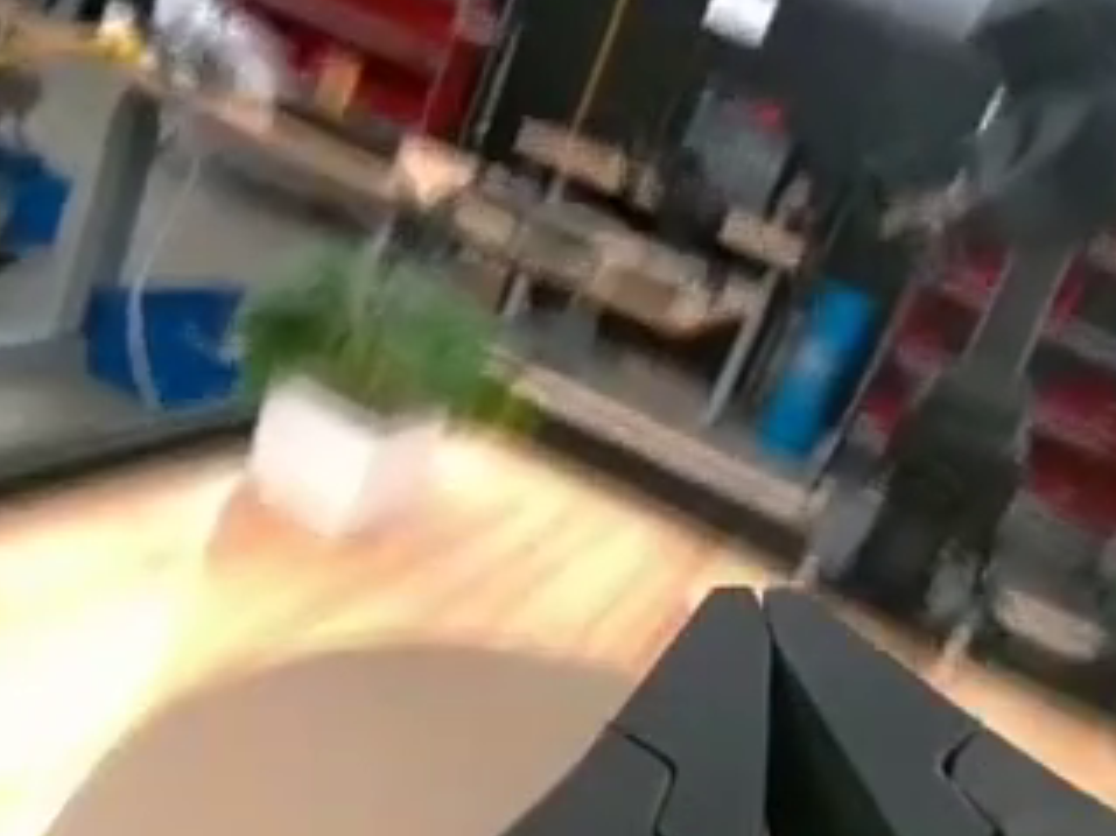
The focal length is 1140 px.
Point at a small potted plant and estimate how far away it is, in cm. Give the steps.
Position in the image: (365, 341)
Edges: (251, 450), (484, 308)
Apparent span = sqrt((484 - 251)**2 + (450 - 308)**2) = 273 px
True span ~ 13.2 cm
Distance from the camera = focal length * true span / apparent span = 1140 * 13.2 / 273 = 55.1 cm
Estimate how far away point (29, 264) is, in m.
3.305
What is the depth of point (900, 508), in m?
0.753
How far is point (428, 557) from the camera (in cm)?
58.4
